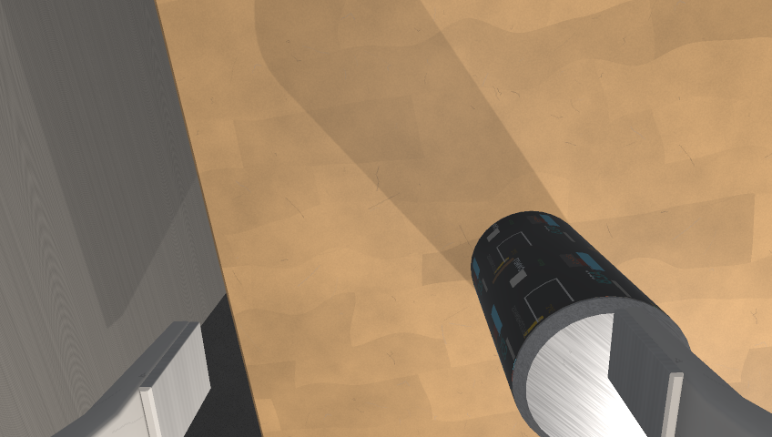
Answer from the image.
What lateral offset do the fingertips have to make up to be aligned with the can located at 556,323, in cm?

It comes to 5.5 cm to the right.

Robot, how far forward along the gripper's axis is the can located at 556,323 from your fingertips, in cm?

6.7 cm or so.

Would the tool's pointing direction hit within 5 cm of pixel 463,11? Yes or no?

No.

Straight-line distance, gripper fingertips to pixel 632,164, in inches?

About 9.0 in.

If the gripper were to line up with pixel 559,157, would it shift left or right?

Right, no doubt.

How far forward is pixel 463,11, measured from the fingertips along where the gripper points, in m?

0.189 m from the fingertips.

